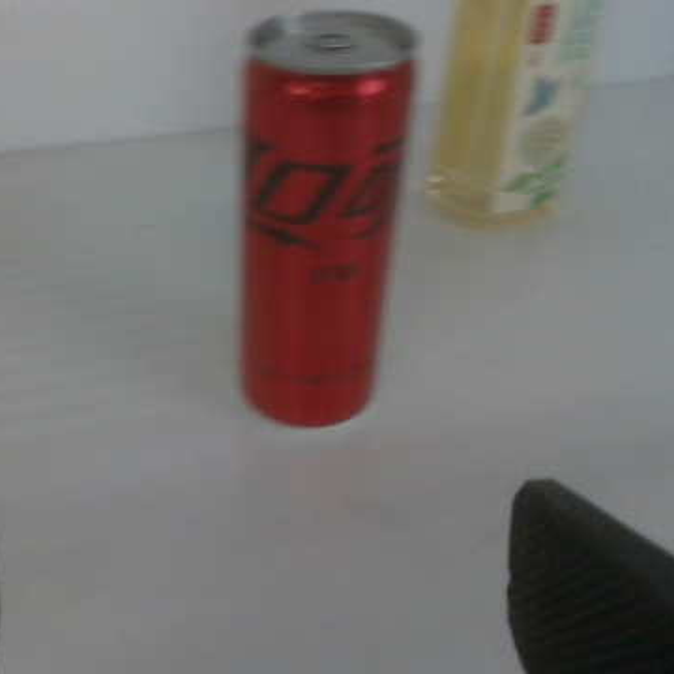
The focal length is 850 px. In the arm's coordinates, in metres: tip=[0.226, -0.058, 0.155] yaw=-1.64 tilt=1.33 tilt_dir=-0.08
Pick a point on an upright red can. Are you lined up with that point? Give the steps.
Upright red can: pixel (324, 216)
Spot straight below the gripper: below the picture
Error right in the picture ≈ 0.028 m
Error up in the picture ≈ 0.164 m
Picture right, in the arm's axes = (cos(yaw), sin(yaw)) = (cos(-1.64), sin(-1.64)) = (-0.069, -0.998)
Picture up, in the arm's axes = (-sin(yaw), cos(yaw)) = (0.998, -0.069)
Move = error right × picture right + error up × picture up = 0.028 × (-0.069, -0.998) + 0.164 × (0.998, -0.069) = (0.162, -0.039) m
Target = tip + move = (0.226, -0.058) + (0.162, -0.039) = (0.388, -0.097) m
Length of the move = √(0.162² + (-0.039)²) = 0.167 m
Lined up (within 0.02 m)? 0.167 ≥ 0.02, so no
